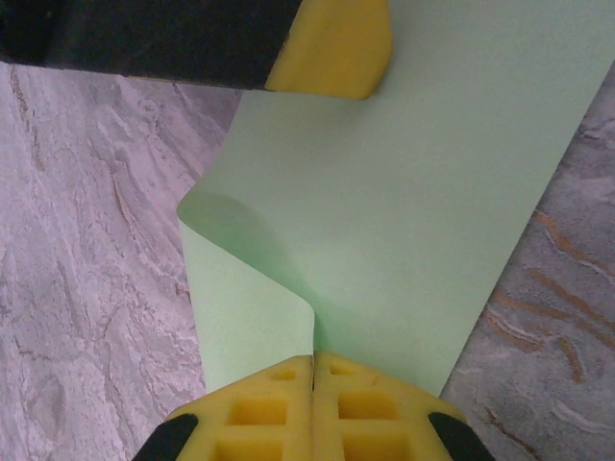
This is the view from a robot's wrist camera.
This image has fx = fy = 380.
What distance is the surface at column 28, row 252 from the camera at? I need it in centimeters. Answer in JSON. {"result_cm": 21.3}
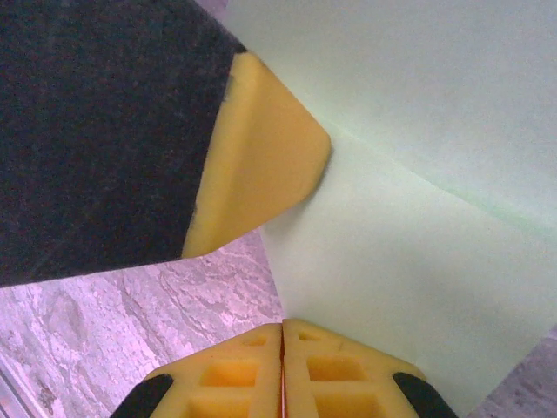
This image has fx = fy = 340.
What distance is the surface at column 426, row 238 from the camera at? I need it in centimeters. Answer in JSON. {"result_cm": 7.5}
